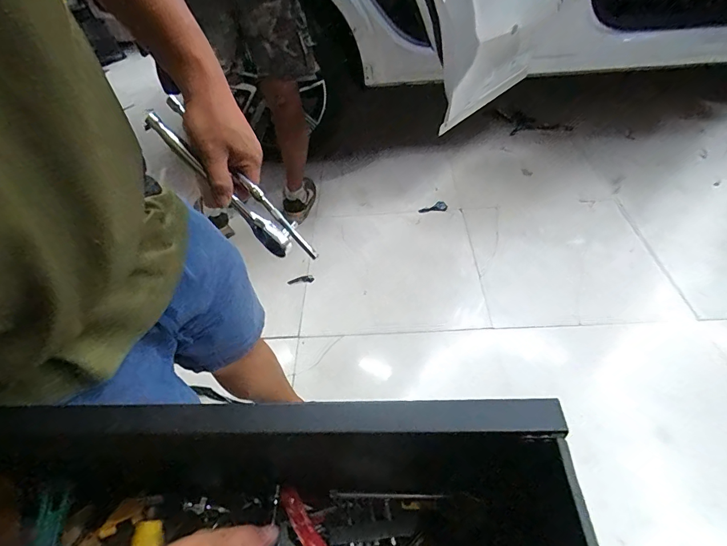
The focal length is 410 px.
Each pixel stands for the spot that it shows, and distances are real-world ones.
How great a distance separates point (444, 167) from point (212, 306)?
147.9 cm

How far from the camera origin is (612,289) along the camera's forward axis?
1.356 meters

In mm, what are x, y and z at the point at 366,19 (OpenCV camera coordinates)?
(11, -1055, 1698)

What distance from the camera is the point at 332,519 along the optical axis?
16.45 inches

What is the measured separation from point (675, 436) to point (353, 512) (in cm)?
108.9

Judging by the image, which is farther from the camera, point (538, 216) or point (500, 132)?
point (500, 132)

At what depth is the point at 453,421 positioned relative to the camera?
28.6 centimetres

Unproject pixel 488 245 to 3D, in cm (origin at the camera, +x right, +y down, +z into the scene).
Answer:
(48.3, -10.7, 157.3)

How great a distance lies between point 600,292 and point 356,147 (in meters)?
1.267

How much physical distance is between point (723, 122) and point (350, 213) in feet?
5.714

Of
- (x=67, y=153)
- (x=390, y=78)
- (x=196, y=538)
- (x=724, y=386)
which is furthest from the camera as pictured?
(x=390, y=78)

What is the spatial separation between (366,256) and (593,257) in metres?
0.823

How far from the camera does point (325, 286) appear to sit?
4.855ft

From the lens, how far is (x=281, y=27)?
1.249 metres

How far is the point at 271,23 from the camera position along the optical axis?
1.240m

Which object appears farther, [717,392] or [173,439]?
[717,392]

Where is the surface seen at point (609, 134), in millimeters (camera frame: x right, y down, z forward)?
(1151, -647, 1907)

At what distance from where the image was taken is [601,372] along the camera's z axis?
120.0 cm

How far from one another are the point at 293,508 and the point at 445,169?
65.09 inches

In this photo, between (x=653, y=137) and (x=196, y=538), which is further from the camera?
(x=653, y=137)

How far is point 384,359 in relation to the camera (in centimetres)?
130.2

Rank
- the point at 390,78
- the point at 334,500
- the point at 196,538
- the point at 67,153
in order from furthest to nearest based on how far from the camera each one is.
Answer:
1. the point at 390,78
2. the point at 334,500
3. the point at 196,538
4. the point at 67,153

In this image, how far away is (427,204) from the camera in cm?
179.2
